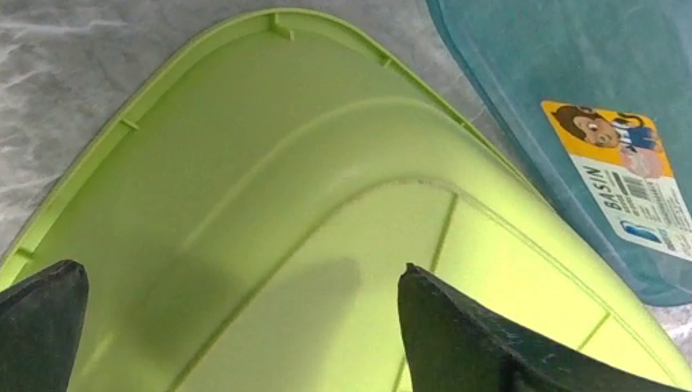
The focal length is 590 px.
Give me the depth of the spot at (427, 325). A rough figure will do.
About 0.13 m
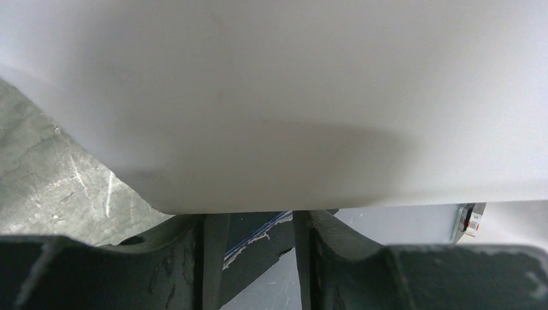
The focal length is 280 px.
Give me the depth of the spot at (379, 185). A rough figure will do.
About 0.08 m
